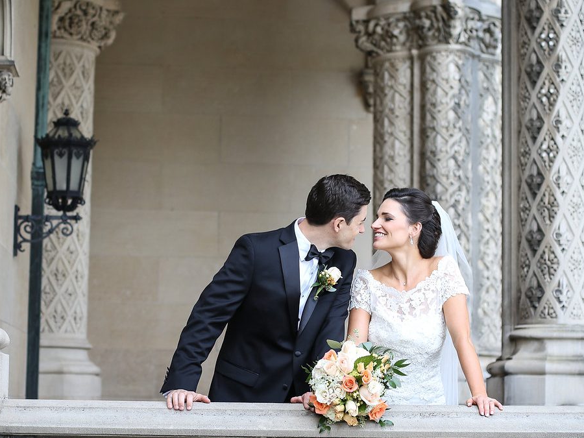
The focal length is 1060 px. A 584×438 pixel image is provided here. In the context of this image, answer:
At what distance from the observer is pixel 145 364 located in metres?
12.6

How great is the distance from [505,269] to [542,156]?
0.82m

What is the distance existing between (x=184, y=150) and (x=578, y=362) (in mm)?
7302

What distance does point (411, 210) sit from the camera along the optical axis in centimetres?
543

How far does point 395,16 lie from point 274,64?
8.92 feet

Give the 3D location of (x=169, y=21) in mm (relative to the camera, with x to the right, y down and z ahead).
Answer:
(-1540, -2484, 13269)

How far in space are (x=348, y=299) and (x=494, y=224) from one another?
632 centimetres

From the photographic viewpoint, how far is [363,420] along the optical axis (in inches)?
180

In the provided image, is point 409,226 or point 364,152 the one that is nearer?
point 409,226

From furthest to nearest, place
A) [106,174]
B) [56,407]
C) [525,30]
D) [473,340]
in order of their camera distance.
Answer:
[106,174] > [473,340] > [525,30] > [56,407]

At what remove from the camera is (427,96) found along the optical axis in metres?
10.8

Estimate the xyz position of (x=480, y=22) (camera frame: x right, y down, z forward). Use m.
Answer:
(1.97, -2.06, 11.08)

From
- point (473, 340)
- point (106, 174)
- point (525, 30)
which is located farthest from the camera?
point (106, 174)

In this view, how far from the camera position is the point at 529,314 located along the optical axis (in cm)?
714

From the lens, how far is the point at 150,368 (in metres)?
12.6

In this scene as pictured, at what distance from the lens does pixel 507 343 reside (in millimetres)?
7220

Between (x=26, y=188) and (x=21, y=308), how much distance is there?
3.51ft

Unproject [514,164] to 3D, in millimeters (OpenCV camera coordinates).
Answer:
(1553, -380, 7377)

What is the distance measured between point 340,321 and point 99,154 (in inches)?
330

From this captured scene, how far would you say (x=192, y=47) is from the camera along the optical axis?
1331 cm

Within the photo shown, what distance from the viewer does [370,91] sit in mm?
13413

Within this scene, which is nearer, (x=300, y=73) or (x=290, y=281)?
(x=290, y=281)

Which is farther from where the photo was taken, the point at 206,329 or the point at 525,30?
the point at 525,30
